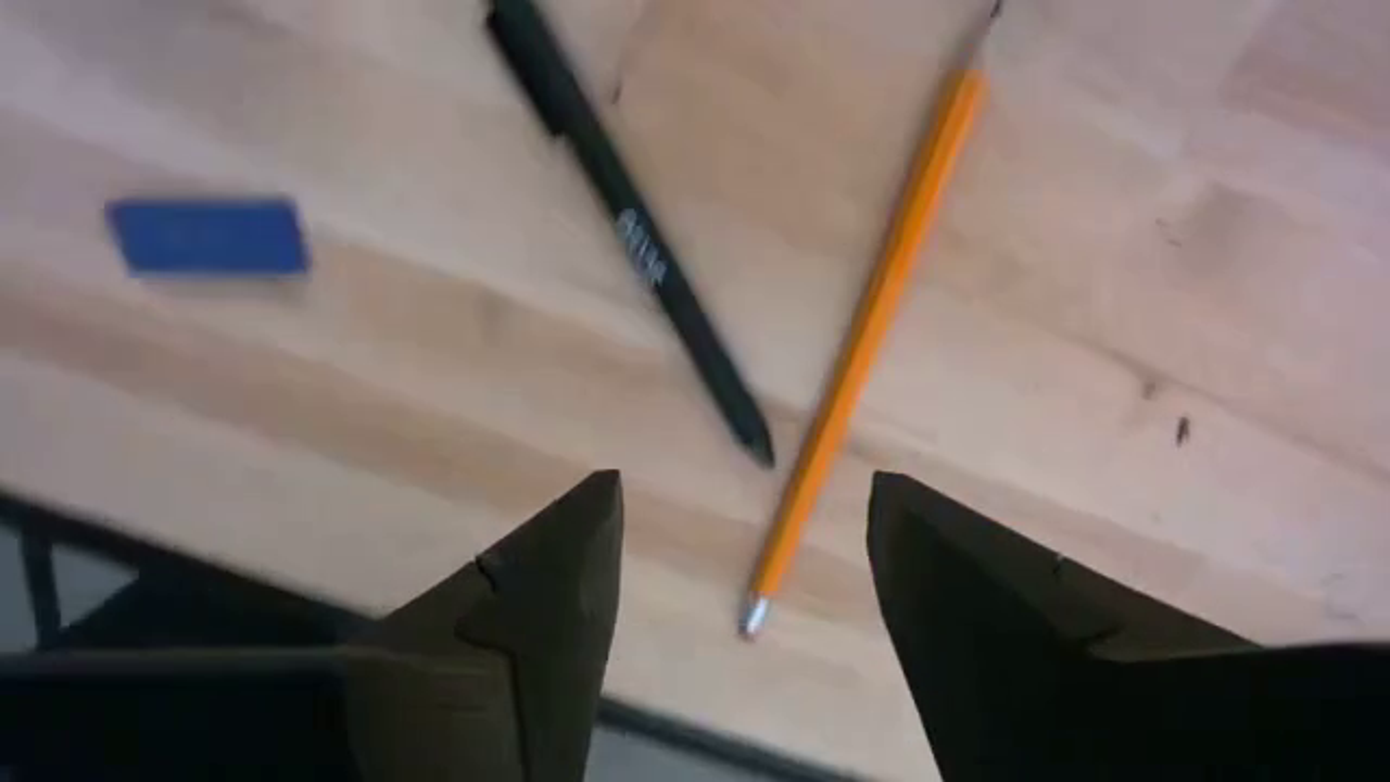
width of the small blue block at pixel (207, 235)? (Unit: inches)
0.8 inches
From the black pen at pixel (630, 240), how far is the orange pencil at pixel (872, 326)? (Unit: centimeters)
6.5 centimeters
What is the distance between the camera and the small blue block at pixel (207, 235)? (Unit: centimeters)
19.2 centimeters
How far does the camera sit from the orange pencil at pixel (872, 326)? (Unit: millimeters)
182 millimeters
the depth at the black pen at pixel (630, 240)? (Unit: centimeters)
17.3 centimeters
